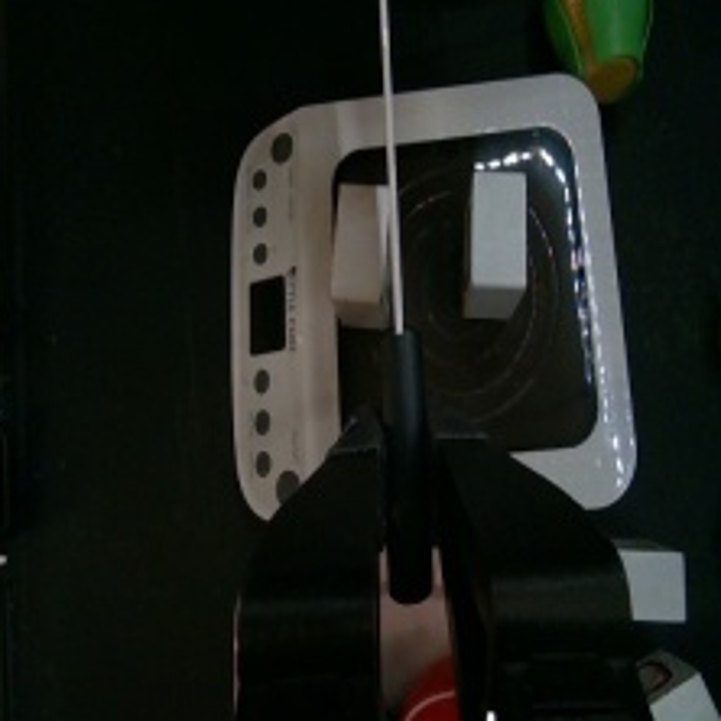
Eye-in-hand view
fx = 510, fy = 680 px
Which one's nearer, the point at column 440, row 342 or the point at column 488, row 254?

point at column 488, row 254

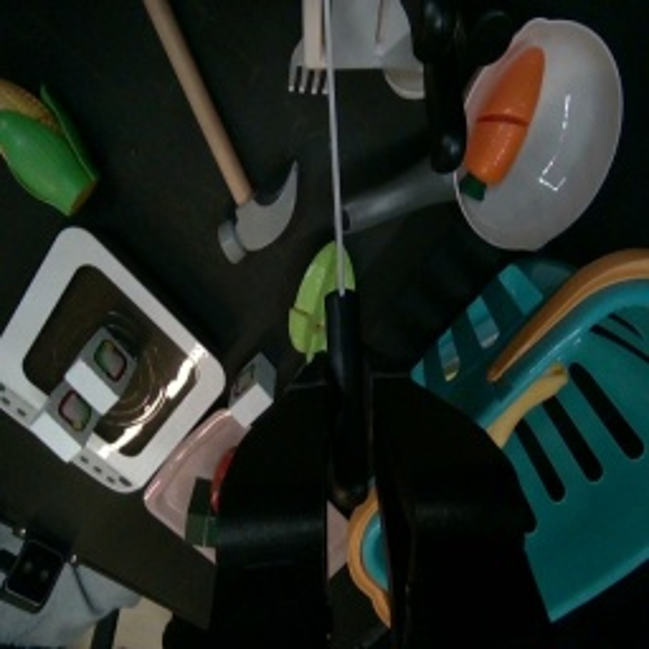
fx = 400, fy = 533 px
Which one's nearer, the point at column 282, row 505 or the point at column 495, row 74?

point at column 282, row 505

